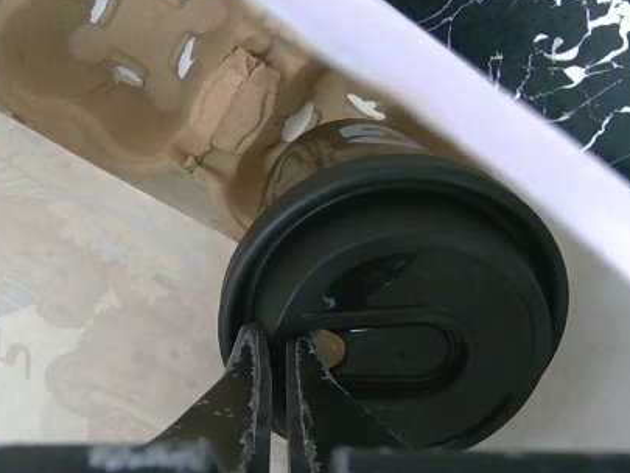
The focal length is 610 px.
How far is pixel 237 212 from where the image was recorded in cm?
26.2

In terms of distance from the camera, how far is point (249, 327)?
0.458 feet

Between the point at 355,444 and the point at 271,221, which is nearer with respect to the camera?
the point at 355,444

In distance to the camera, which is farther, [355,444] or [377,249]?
[377,249]

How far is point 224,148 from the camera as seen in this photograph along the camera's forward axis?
26.1cm

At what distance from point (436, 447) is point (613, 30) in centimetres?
21.9

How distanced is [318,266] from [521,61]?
0.203 m

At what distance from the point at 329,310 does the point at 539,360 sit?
0.172 ft

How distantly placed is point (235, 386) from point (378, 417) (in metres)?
0.059

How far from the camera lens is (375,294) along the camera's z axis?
0.449 ft

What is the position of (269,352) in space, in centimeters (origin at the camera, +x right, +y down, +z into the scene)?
(-1.0, 2.5, 12.9)

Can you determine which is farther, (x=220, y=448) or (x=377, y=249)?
(x=377, y=249)

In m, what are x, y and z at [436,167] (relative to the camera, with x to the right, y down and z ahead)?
(0.026, -0.015, 0.135)

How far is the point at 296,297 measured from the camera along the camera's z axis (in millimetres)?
131

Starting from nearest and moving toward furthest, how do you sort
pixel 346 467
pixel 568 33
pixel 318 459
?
pixel 346 467 → pixel 318 459 → pixel 568 33

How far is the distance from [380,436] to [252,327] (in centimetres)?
6.1

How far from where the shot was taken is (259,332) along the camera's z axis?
137mm

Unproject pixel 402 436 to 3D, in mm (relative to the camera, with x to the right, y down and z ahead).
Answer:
(22, 51, 153)

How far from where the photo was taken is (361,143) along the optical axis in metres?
0.167

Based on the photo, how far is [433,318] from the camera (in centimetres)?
13.8

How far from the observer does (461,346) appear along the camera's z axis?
14.5 centimetres

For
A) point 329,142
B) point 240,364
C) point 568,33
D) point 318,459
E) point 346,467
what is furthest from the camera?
point 568,33

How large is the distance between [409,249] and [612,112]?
8.41 inches
